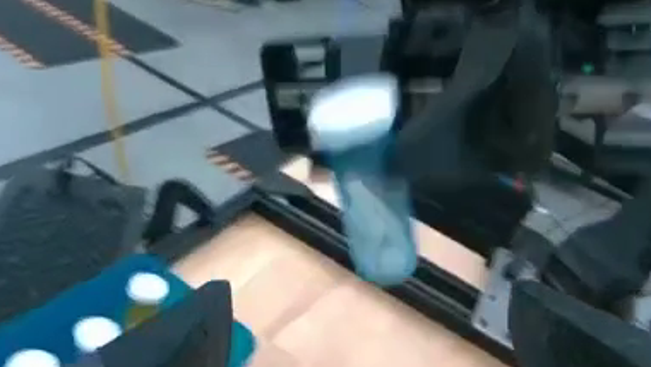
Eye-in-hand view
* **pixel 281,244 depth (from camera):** 62.0 cm
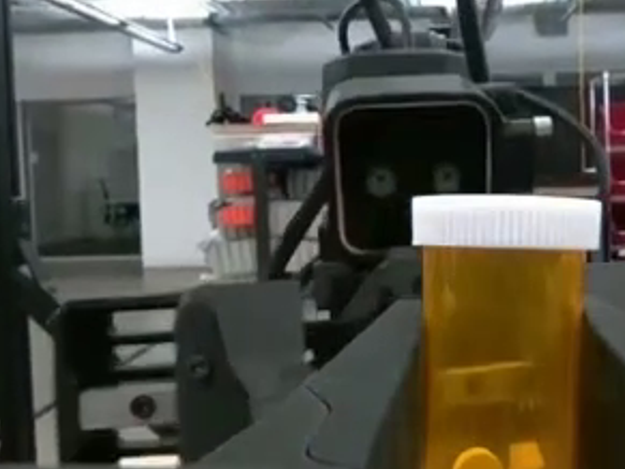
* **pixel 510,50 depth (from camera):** 469.9 cm
